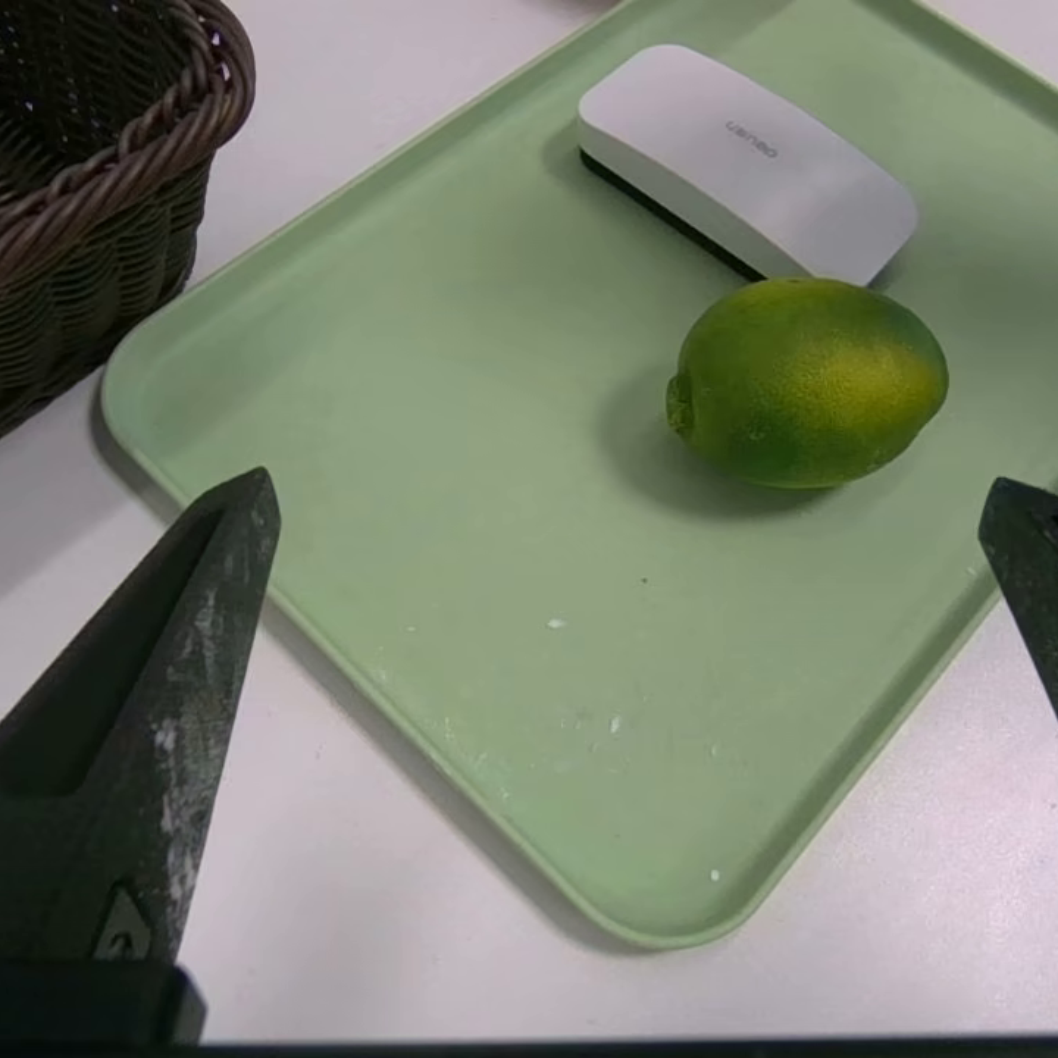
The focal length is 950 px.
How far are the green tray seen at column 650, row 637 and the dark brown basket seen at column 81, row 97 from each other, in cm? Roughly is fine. 27 cm.
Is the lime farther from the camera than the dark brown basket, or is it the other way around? The dark brown basket.
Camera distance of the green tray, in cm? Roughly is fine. 30 cm.
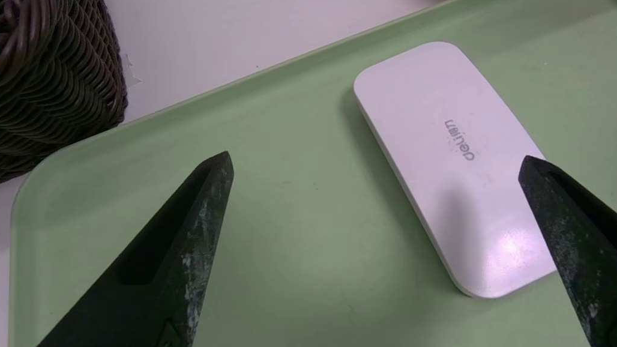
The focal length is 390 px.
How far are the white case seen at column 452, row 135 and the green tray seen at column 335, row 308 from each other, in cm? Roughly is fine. 10 cm.
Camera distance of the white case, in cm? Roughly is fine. 18 cm.
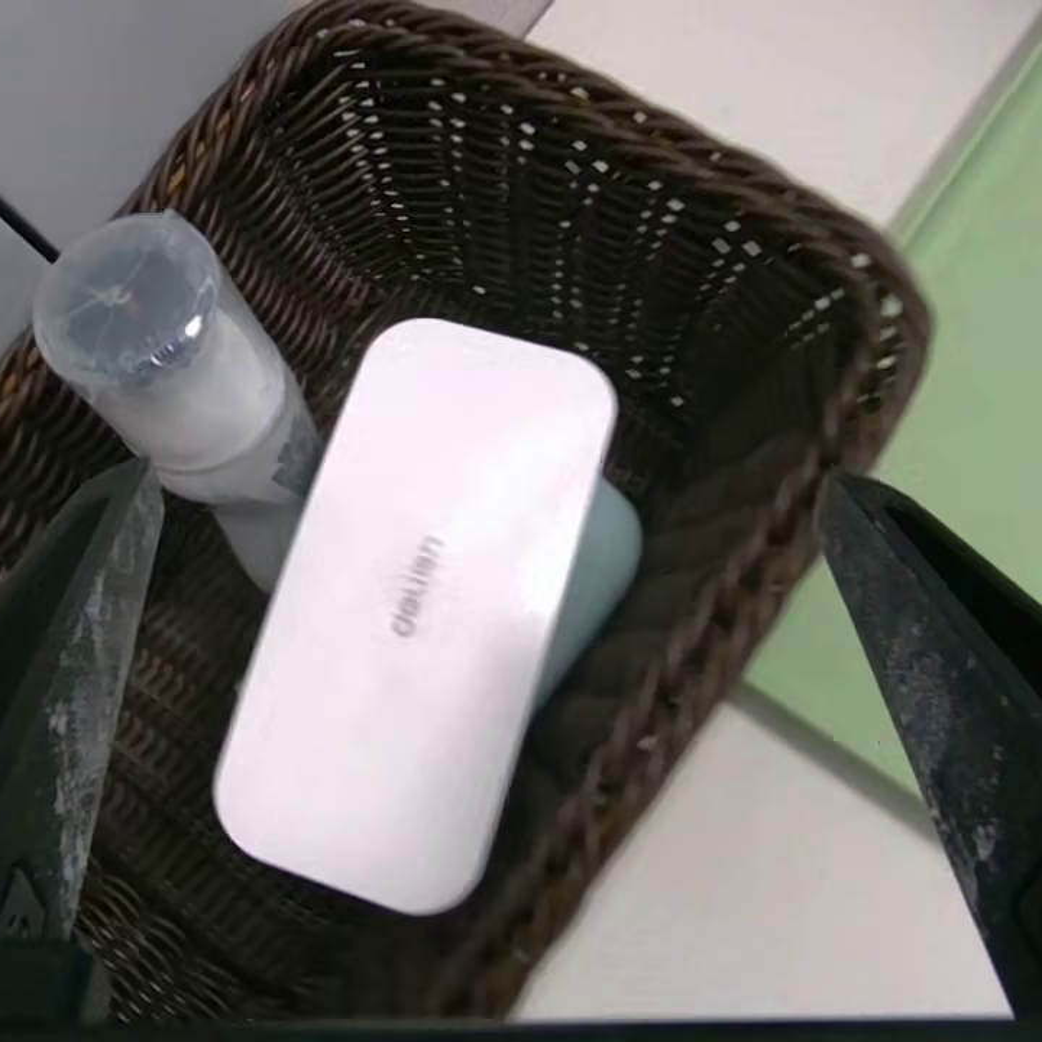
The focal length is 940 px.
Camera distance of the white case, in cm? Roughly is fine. 21 cm.
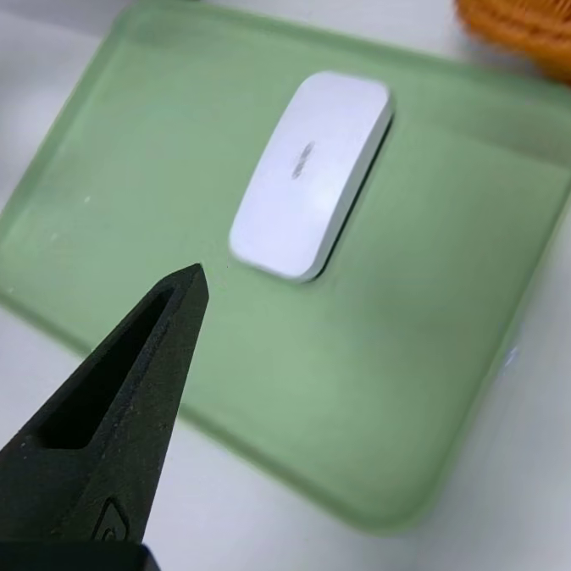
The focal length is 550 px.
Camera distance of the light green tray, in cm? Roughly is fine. 32 cm.
